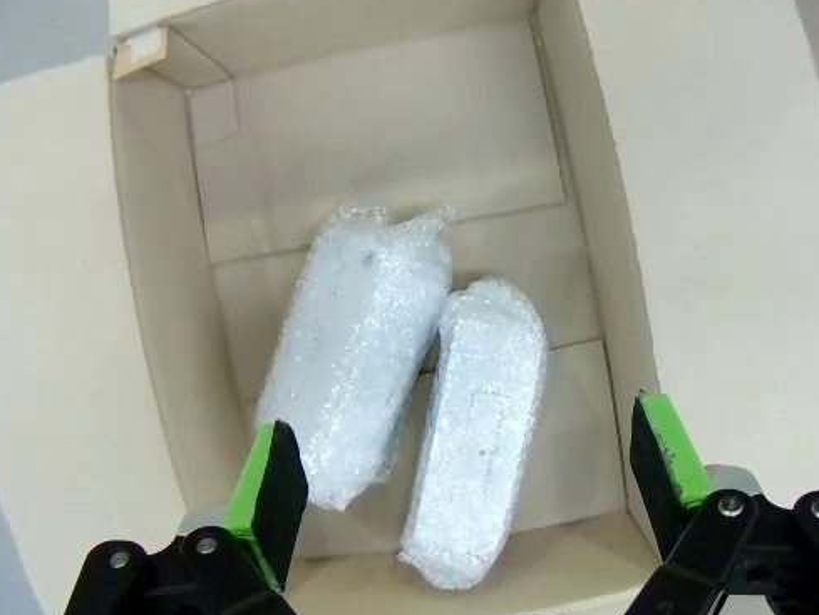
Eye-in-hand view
(1) Exceeds 0.08 meters in width: the shorter wrapped clock seen at (x=478, y=428)?
A: No
B: Yes
Solution: A
(2) Need depth of the shorter wrapped clock seen at (x=478, y=428) from the camera.
A: 0.595 meters
B: 0.155 meters
C: 0.304 meters
Solution: C
(3) checking depth order, the open cardboard box or the longer wrapped clock seen at (x=352, y=356) nearer the camera?
A: the open cardboard box
B: the longer wrapped clock
Solution: B
